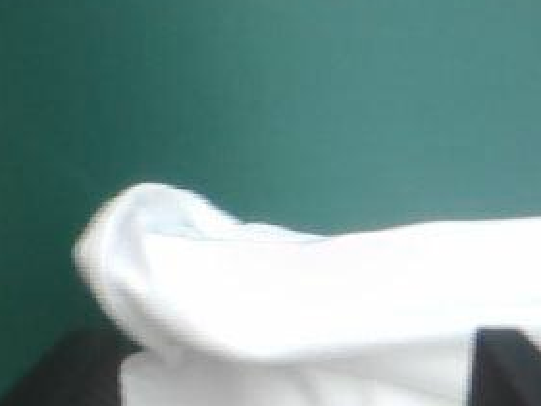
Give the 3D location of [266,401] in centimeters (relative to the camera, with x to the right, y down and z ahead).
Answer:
(-0.1, 6.2, 30.3)

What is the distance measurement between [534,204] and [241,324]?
10.2 cm

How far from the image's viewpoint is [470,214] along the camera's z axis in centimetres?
30.7

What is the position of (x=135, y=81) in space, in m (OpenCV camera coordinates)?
(-0.046, -0.041, 0.323)

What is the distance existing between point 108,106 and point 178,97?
0.024m

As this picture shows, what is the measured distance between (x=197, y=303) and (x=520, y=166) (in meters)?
0.114

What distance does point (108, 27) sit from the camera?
0.327m

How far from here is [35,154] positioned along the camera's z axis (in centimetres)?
32.2

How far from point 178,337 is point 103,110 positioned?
80mm

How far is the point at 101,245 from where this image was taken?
31.5 centimetres

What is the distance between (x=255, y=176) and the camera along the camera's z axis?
31.4 centimetres

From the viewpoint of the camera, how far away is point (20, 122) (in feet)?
1.063

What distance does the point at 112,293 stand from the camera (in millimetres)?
313

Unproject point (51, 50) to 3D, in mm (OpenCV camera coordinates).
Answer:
(-75, -53, 327)

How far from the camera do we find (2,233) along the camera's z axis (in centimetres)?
31.8

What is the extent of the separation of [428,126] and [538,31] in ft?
0.160

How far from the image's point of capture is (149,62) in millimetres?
323
